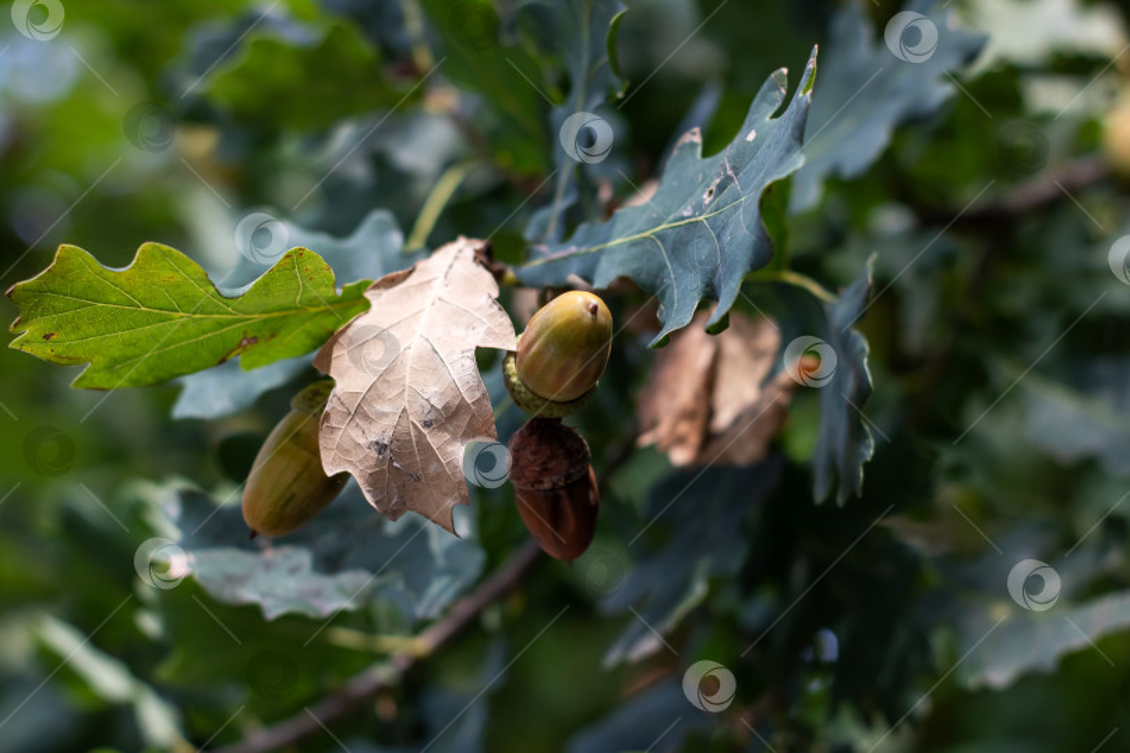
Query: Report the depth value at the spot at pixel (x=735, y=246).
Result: The camera is 25 centimeters from the spot at pixel (x=735, y=246).
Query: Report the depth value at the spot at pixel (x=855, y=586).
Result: The camera is 34 centimeters from the spot at pixel (x=855, y=586).
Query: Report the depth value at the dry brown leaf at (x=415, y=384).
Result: The camera is 26 centimeters from the dry brown leaf at (x=415, y=384).
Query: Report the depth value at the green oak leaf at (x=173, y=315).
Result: The camera is 26 centimeters from the green oak leaf at (x=173, y=315).
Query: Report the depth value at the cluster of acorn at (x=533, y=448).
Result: The camera is 27 centimeters from the cluster of acorn at (x=533, y=448).
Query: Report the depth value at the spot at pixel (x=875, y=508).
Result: The camera is 34 centimeters from the spot at pixel (x=875, y=508).
